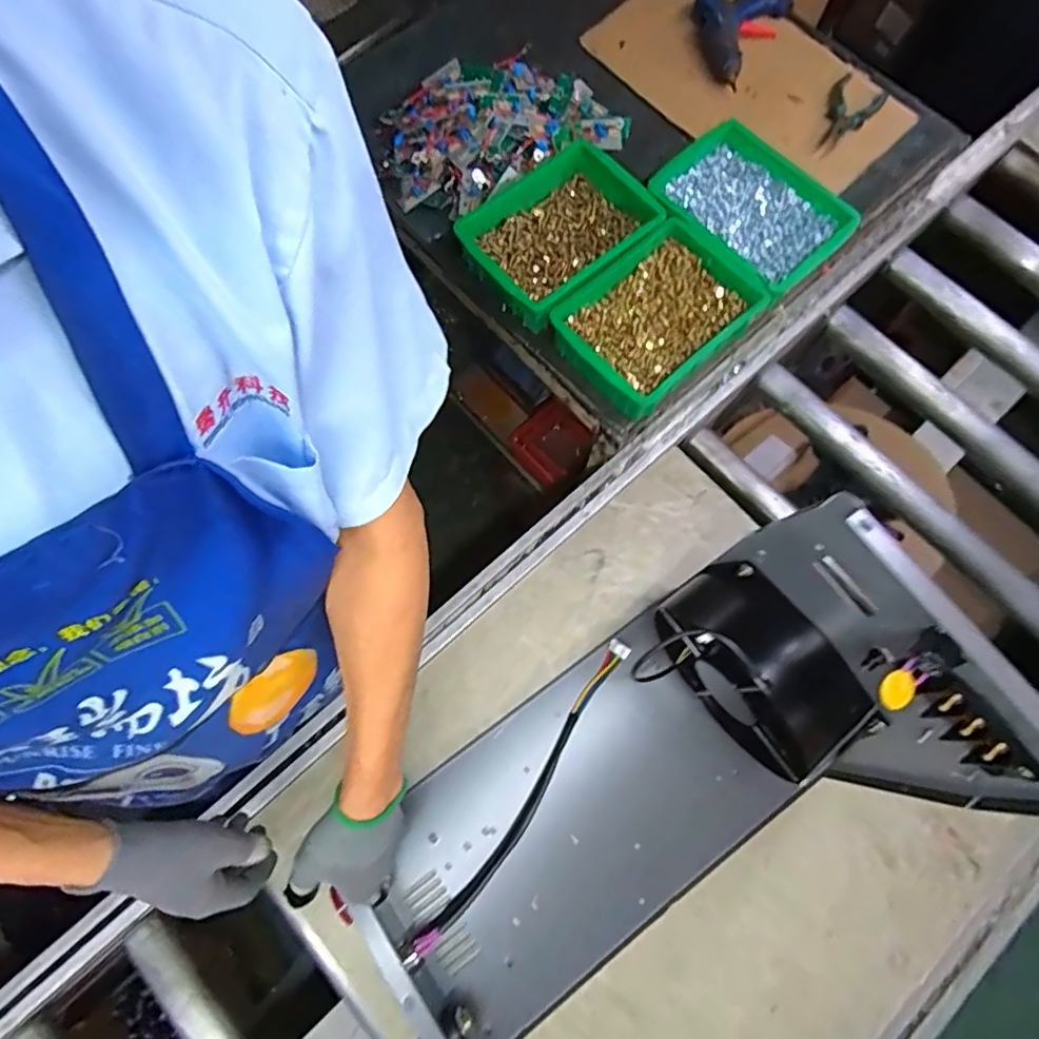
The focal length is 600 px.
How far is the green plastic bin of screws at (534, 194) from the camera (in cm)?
86.8
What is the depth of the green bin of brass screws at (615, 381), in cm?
83.1
